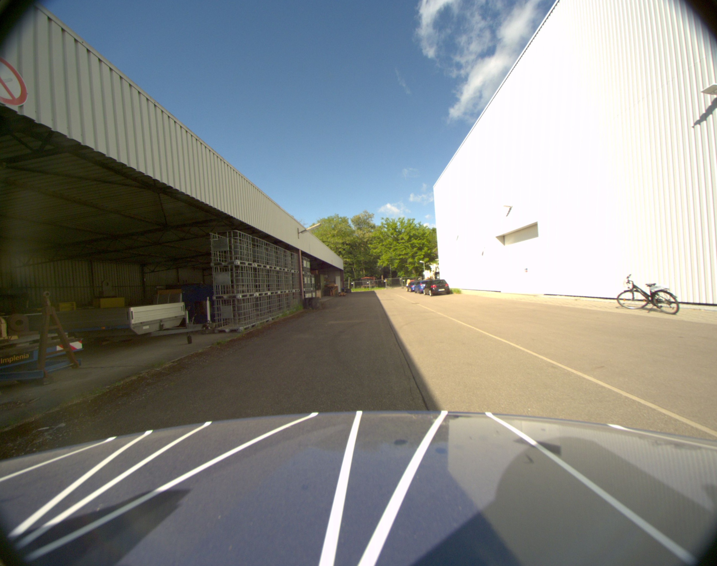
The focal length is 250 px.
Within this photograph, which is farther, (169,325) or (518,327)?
(518,327)

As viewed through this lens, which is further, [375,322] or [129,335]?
[375,322]

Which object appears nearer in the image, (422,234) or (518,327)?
(518,327)

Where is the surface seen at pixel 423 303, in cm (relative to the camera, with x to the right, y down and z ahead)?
(462, 128, 1829)

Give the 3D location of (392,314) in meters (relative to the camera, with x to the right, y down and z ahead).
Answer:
(1.65, 1.45, 12.71)

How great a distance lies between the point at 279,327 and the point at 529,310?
10.6 m

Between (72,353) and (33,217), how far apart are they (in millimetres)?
9644

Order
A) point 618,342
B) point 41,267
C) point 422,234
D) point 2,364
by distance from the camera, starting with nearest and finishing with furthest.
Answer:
point 2,364, point 618,342, point 41,267, point 422,234

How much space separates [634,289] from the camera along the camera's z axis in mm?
7892

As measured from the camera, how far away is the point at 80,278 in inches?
642

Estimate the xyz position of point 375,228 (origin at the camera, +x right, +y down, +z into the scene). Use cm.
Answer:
(370, -1379, 6109)

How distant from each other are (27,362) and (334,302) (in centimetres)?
1883

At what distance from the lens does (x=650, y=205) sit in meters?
8.76

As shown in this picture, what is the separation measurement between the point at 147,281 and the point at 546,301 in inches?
1135

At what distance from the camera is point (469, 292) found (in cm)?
2393

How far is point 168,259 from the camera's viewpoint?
2075cm

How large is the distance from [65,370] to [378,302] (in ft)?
57.3

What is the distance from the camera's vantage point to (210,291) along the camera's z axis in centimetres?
912

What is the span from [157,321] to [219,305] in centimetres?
218

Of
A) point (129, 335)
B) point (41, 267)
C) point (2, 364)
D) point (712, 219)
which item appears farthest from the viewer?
point (41, 267)

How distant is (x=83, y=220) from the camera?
1051cm

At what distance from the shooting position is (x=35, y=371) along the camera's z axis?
3.60m

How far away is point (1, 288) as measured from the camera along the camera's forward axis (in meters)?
12.8
